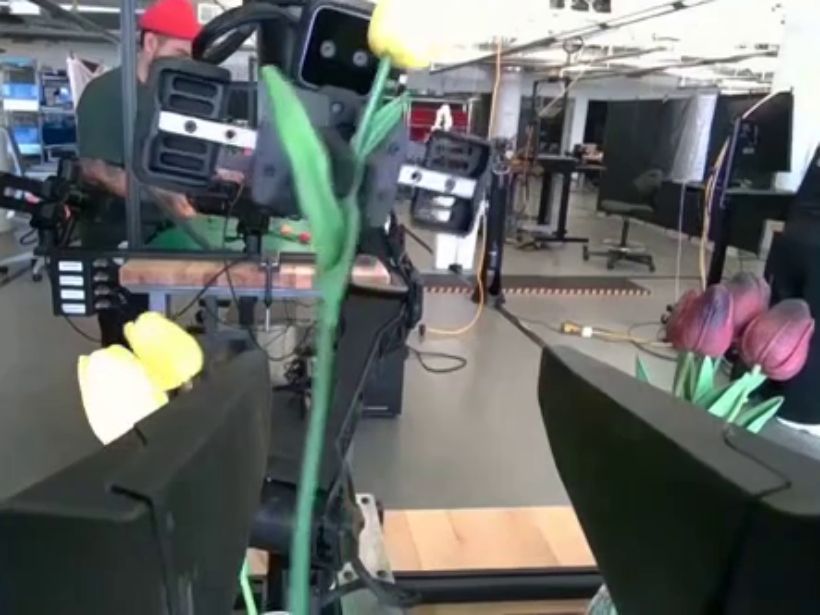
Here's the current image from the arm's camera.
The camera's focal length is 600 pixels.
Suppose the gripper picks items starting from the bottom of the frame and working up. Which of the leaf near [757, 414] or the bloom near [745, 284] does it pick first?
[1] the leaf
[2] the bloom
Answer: 1
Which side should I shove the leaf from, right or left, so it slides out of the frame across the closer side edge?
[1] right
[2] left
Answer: 2
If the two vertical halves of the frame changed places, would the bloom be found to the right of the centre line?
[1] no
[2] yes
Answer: 1
